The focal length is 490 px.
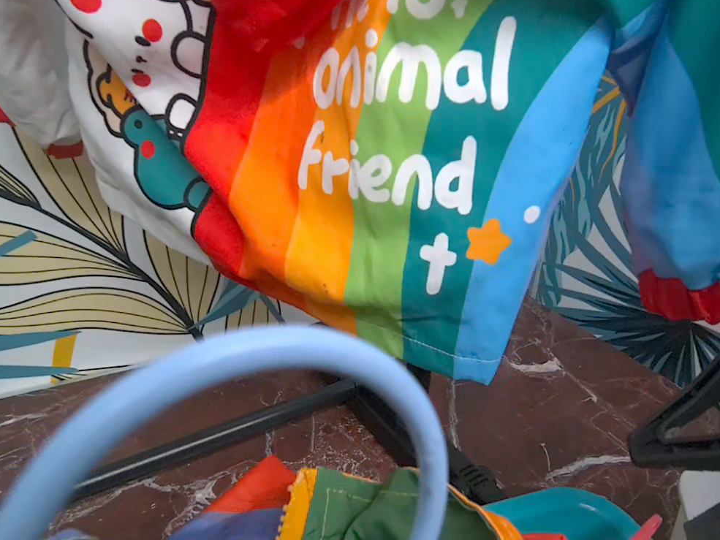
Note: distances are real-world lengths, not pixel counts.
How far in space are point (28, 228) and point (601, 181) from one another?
717mm

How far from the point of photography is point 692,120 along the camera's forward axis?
0.24m

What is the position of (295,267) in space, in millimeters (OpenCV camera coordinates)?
(-40, 0, 317)

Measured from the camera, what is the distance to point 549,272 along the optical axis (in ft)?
2.69

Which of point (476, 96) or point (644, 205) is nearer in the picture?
point (476, 96)

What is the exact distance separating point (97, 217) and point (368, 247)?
0.37m

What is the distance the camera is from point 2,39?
33.5 centimetres

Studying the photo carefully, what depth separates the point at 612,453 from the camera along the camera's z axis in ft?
1.52

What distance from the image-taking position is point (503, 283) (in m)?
0.27

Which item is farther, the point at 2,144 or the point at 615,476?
the point at 2,144

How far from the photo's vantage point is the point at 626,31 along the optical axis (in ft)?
0.76

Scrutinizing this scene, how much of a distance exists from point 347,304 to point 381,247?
0.149 ft

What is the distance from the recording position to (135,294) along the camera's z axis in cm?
57.2

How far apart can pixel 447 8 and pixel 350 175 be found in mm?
90

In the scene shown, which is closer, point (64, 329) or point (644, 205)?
point (644, 205)

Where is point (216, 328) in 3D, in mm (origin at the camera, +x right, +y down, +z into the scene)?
(-183, 74, 632)

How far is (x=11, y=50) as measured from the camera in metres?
0.34

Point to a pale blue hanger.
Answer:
[202,372]
